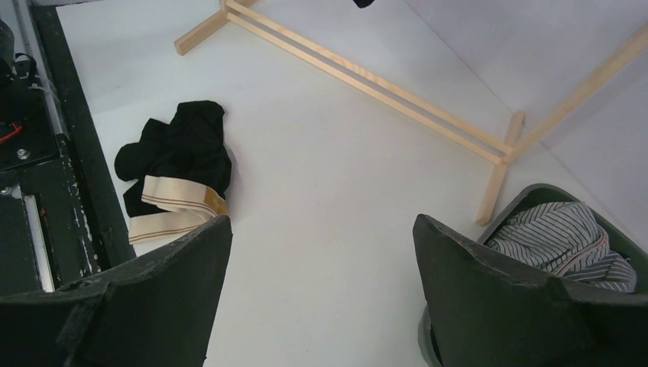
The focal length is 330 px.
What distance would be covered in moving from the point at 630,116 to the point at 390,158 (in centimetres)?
36.6

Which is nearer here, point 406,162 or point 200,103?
point 200,103

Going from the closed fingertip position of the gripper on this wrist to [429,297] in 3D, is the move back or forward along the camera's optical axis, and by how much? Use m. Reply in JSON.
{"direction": "back", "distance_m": 0.022}

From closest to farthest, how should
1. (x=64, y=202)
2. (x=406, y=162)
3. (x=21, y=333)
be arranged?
(x=21, y=333)
(x=64, y=202)
(x=406, y=162)

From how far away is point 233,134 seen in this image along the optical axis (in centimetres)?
52.3

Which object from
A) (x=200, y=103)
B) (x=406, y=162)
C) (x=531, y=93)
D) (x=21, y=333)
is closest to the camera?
(x=21, y=333)

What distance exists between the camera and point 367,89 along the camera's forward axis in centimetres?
60.8

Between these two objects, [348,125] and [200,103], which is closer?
[200,103]

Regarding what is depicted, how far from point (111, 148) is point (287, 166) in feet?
0.843

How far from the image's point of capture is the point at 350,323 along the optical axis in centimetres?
41.0

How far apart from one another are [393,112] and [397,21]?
281 mm

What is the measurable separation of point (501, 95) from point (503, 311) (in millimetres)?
708

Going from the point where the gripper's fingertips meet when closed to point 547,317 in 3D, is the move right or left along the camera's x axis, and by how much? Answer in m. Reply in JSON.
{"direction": "right", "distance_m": 0.043}

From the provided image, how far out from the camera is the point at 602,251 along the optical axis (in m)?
0.388

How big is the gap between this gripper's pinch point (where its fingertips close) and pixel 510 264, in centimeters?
7.9

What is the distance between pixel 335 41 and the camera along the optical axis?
67.5cm

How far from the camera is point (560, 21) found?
531mm

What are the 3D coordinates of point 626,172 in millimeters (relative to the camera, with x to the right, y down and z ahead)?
(486, -18, 528)

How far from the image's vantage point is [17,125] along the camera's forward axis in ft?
1.497

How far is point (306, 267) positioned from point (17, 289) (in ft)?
1.080

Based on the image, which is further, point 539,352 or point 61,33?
point 61,33

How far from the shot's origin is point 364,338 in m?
0.404

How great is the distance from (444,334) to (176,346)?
3.37 inches

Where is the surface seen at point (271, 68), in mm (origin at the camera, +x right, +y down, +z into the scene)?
(-101, -213, 609)

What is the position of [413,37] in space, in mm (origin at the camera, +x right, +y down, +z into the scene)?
(193, -322, 724)

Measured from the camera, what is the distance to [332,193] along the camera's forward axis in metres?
0.498

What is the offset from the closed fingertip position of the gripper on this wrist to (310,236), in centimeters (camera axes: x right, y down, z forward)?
(-2.0, 5.7, 30.9)
